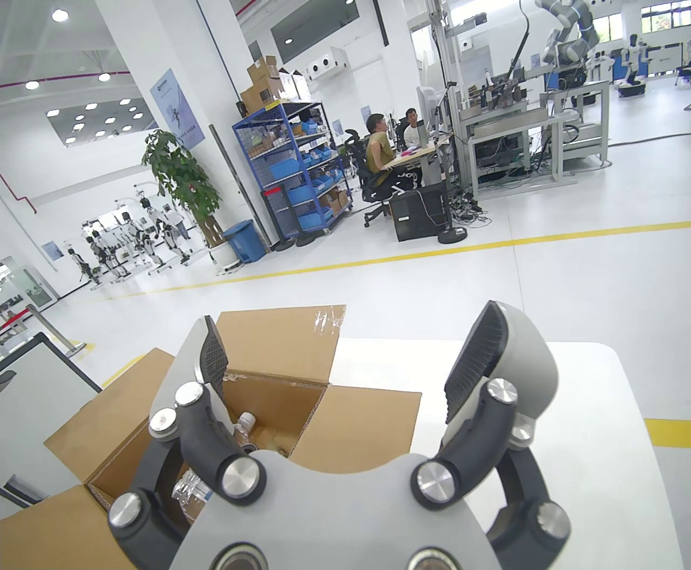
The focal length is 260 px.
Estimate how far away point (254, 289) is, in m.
2.881
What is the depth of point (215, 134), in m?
3.198
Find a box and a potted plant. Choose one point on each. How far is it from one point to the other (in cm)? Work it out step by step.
Box: pixel (265, 68), depth ≈ 298.6 cm
Potted plant: pixel (178, 172), depth ≈ 323.2 cm
Gap across the image ≈ 164.7 cm
Depth gap = 323.2 − 298.6 = 24.6 cm
Straight-line distance = √(gap across the image² + depth gap²) = √(164.7² + 24.6²) = 166.5 cm
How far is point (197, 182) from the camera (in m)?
3.376
